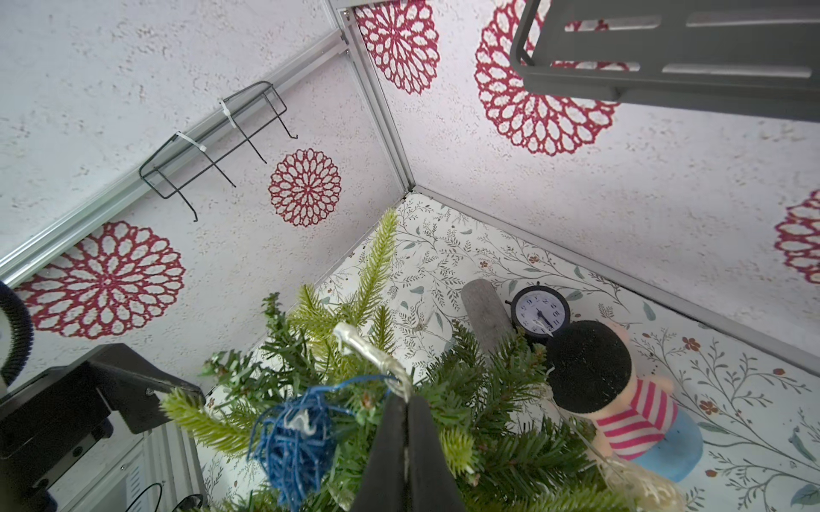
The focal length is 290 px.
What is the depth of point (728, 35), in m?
0.201
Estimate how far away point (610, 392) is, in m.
0.332
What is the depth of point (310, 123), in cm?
61.1
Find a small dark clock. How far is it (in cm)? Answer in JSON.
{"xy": [539, 308], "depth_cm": 46.9}
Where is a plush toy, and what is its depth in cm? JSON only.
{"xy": [647, 431], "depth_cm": 30.8}
